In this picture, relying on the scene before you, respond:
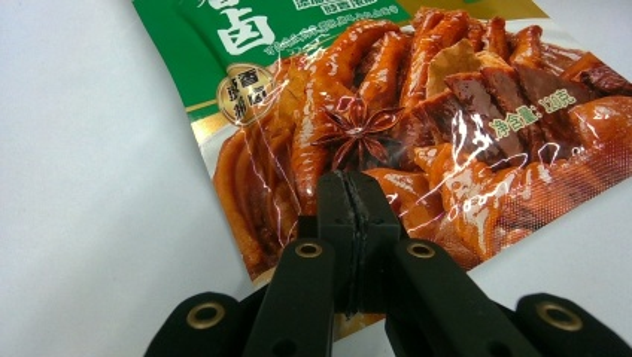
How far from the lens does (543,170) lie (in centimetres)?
11.6

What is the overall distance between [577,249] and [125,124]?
17.7cm

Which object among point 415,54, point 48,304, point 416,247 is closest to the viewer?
point 416,247

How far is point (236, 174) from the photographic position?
11.6 centimetres

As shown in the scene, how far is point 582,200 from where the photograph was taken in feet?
0.375

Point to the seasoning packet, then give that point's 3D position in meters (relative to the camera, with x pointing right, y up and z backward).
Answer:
(416, 127), at (0.037, 0.019, -0.118)

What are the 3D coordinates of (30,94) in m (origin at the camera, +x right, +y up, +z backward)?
(-0.122, 0.036, -0.137)

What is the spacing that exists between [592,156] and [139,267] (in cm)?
16.7

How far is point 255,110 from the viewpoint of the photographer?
0.122 m

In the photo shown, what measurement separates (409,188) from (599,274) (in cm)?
7.1

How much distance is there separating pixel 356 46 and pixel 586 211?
0.106 m

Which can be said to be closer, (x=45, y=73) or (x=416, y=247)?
(x=416, y=247)

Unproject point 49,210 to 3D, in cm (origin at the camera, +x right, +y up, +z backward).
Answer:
(-9.7, -1.2, -11.7)

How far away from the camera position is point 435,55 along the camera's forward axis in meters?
0.130

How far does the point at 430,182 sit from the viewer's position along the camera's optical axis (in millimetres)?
112

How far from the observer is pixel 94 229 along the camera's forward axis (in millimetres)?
114

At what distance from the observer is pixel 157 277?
0.355ft

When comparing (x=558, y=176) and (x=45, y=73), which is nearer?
(x=558, y=176)
